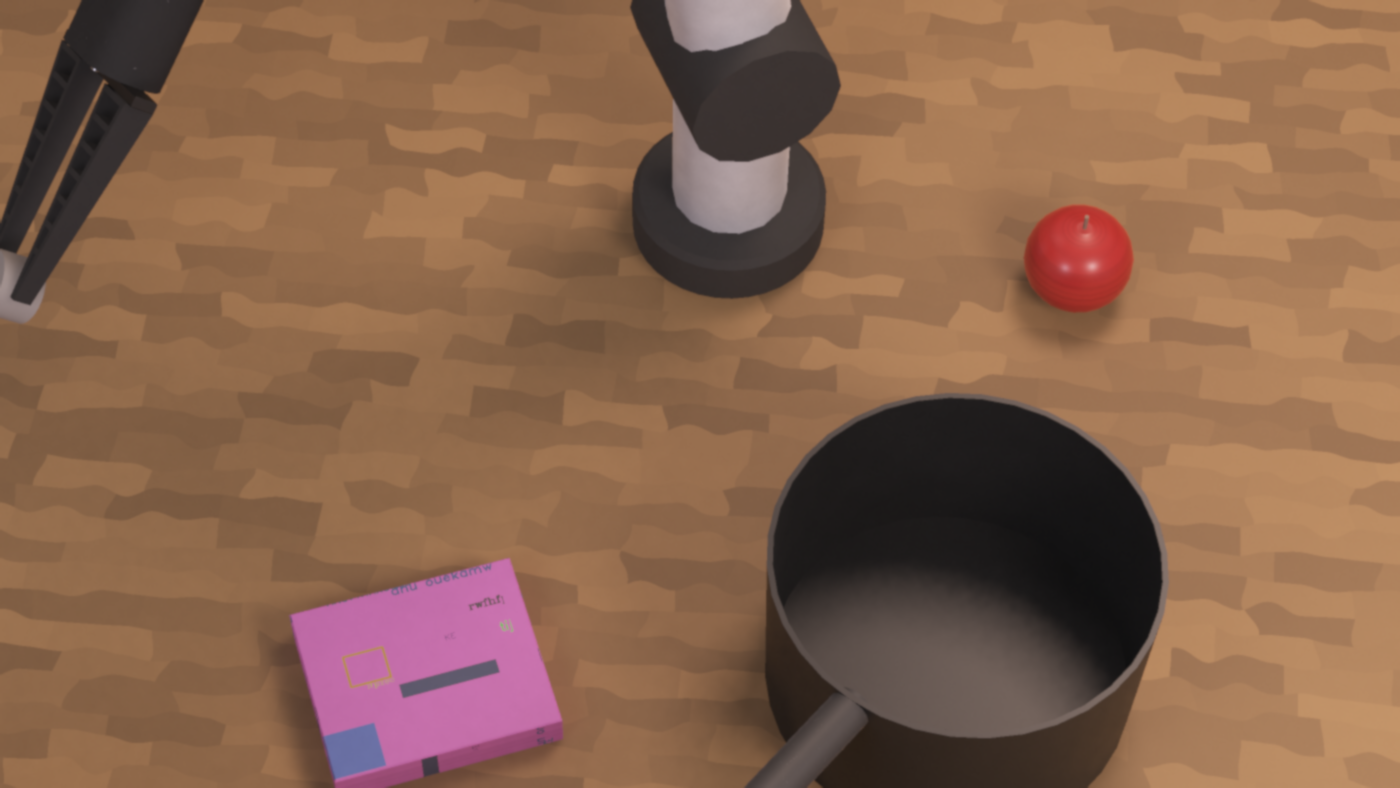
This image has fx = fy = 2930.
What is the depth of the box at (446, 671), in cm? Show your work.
True size ≈ 12.0 cm
Opposite edges: (313, 707), (537, 647)
Size in the image = √((537 - 313)² + (707 - 647)²) = 232 px
Depth = focal length · true size / size in the image = 2930 · 12.0 / 232 = 151.6 cm
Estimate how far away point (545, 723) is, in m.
1.505
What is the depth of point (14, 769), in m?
1.509
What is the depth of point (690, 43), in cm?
154.0
